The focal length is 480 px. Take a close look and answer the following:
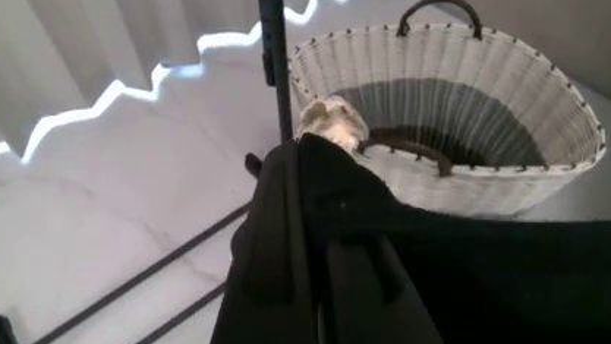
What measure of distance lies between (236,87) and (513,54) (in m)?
0.827

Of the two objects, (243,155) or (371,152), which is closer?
(371,152)

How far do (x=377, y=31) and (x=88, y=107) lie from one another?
0.827 meters

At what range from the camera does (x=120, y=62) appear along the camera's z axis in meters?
1.272

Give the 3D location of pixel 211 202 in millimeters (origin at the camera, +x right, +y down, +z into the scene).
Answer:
(-246, 81, 1226)

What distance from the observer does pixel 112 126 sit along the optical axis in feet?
4.483

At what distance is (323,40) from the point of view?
3.002ft

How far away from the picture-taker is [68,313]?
3.434ft

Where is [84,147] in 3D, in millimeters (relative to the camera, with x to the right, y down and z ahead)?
(-644, -72, 1328)

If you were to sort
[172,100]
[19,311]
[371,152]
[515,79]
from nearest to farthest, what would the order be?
[371,152], [515,79], [19,311], [172,100]

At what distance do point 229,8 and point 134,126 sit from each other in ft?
1.501

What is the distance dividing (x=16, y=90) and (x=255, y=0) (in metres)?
0.730

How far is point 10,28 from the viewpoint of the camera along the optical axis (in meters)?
1.033

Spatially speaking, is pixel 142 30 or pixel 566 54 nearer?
pixel 142 30

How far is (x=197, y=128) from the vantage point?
1.372 metres

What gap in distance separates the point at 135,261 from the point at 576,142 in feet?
3.106

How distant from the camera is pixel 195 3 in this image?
4.418 ft

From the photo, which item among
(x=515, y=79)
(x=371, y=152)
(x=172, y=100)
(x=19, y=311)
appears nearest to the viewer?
(x=371, y=152)

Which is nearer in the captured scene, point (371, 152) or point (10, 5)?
point (371, 152)

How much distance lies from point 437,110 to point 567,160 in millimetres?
314

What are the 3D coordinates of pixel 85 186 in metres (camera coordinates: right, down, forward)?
(-0.603, 0.041, 1.253)

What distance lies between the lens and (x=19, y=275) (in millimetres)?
1096

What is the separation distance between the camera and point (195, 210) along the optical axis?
3.984 ft
